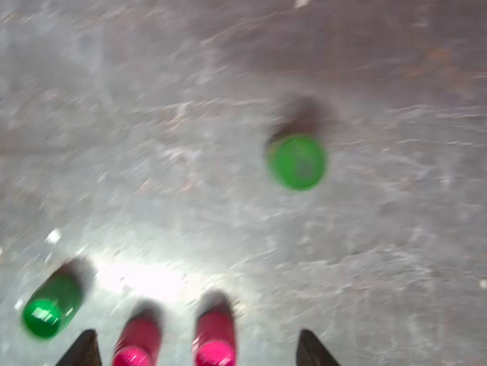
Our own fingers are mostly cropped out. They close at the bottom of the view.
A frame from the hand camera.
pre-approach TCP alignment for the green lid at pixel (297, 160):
58 millimeters right, 9 millimeters up
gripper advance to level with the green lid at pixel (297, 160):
112 millimeters
